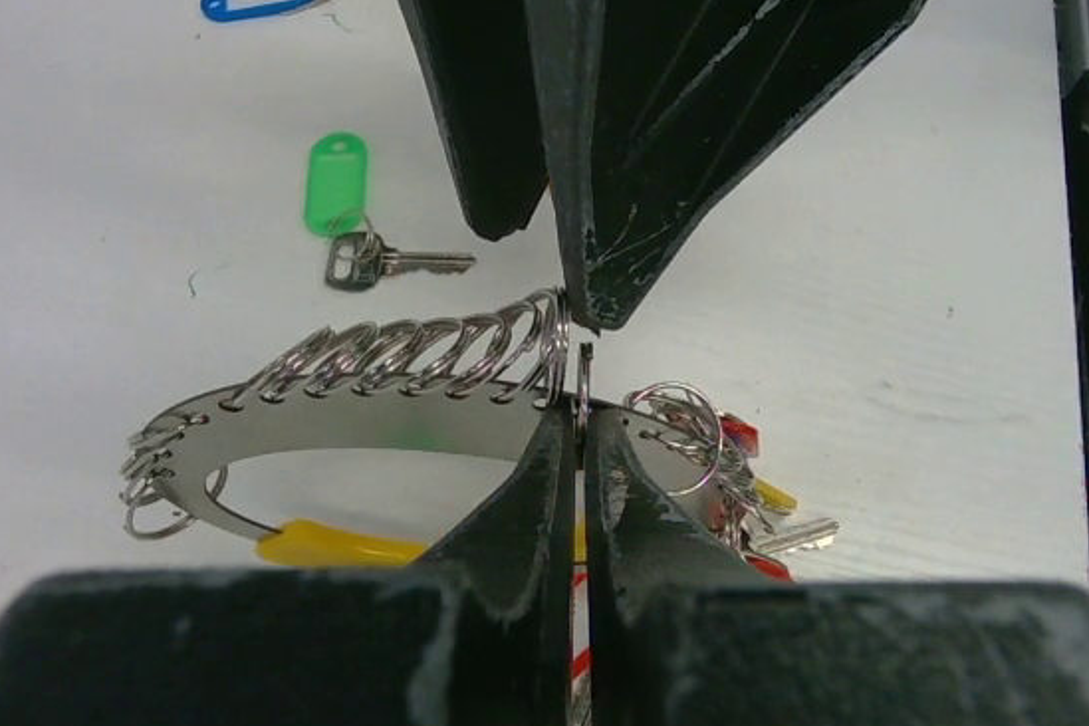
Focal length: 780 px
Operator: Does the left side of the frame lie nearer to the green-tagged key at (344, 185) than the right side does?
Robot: Yes.
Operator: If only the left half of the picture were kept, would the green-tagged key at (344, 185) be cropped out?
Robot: No.
